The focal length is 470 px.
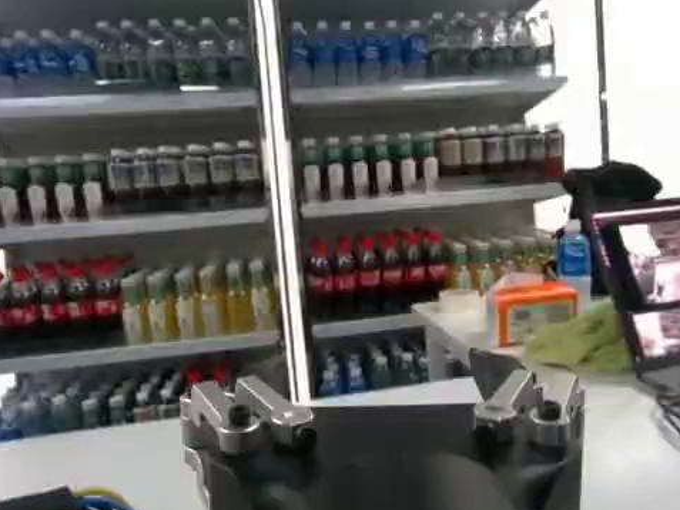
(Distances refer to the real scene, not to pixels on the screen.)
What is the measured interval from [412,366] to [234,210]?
0.71 meters

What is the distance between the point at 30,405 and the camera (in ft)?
4.39

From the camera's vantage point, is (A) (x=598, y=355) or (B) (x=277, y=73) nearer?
(A) (x=598, y=355)

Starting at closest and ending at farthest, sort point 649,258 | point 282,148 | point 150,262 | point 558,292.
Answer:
point 649,258
point 558,292
point 282,148
point 150,262

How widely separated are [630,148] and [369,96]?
145.6cm

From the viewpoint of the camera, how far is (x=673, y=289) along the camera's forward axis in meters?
0.63

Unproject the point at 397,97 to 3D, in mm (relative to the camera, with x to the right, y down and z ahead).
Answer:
(175, -478, 1438)

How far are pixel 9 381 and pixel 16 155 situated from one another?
0.76 m

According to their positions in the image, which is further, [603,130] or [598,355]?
[603,130]

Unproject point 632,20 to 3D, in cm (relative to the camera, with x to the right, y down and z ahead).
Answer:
(134.3, -107.6, 209.5)

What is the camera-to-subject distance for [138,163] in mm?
1391

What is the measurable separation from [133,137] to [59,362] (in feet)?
2.38

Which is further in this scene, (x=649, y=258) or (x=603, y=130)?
(x=603, y=130)

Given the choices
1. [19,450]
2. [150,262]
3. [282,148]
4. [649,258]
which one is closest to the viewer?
[19,450]

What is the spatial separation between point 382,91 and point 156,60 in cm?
66.7

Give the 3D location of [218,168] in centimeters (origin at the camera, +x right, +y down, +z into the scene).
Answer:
(-35.2, -25.1, 140.9)

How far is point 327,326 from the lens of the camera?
4.483 ft

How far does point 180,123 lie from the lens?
4.969 feet

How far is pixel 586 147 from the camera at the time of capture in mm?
2061

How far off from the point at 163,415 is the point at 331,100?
1.03 metres

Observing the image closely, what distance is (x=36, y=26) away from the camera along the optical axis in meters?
1.64

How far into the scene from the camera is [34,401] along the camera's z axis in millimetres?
1353

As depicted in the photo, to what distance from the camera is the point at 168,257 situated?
1696 mm
